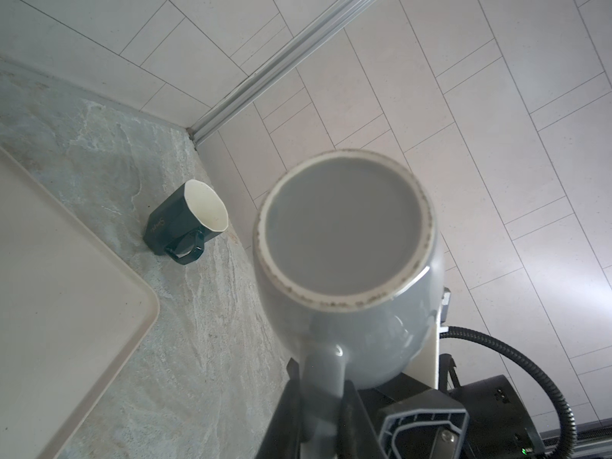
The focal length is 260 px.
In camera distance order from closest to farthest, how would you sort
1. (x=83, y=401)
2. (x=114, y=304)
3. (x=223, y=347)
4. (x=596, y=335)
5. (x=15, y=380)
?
(x=15, y=380), (x=83, y=401), (x=114, y=304), (x=223, y=347), (x=596, y=335)

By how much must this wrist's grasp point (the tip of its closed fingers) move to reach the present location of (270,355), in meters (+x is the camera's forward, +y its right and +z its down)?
(0.456, -0.079, 0.201)

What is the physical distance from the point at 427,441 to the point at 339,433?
126mm

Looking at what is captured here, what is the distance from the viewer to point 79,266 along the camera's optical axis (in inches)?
12.35

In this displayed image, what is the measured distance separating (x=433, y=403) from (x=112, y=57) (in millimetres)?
619

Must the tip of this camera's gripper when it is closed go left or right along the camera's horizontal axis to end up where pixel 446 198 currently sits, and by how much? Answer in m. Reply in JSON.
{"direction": "right", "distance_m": 0.320}

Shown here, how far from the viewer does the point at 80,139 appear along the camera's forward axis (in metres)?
0.401

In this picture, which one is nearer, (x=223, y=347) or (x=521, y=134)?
(x=223, y=347)

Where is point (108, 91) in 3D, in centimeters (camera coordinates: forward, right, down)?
(50.2, -36.3, -23.7)

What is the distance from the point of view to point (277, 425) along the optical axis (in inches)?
2.60

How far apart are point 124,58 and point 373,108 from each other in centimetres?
48.4

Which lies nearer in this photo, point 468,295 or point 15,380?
point 15,380

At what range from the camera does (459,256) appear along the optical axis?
582mm

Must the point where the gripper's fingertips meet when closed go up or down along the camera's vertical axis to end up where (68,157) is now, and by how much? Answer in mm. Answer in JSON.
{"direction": "up", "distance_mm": 149}

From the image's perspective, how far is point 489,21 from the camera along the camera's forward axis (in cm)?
53.0

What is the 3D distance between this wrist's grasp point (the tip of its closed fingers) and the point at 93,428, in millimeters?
303

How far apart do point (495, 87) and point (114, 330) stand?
0.773 meters

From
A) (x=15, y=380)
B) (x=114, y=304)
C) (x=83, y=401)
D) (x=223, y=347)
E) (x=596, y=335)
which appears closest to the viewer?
(x=15, y=380)

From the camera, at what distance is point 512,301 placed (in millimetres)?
558

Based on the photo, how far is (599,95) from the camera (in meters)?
0.492

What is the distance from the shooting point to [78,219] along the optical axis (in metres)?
0.328

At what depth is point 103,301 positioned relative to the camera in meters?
0.318

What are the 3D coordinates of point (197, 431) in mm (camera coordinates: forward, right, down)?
(341, -148, 259)

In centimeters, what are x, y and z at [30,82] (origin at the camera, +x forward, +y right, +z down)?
(37.9, -37.8, -18.9)

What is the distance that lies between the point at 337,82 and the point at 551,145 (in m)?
0.471

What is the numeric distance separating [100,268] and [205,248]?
0.202m

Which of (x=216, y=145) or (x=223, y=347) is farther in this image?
(x=216, y=145)
